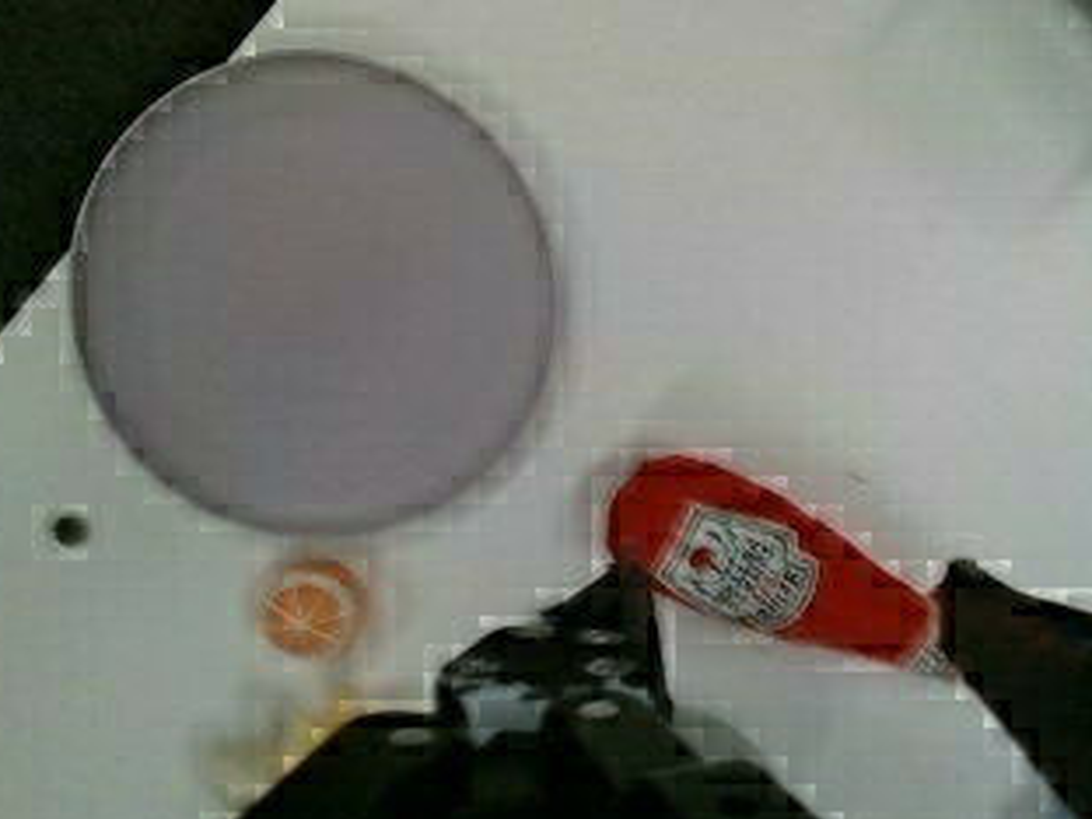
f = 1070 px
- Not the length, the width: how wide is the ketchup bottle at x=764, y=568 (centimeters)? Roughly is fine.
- Around 7 cm across.
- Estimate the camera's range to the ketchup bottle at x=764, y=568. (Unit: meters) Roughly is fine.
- Roughly 0.54 m from the viewpoint.
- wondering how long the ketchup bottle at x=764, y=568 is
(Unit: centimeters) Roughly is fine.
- That's around 18 cm.
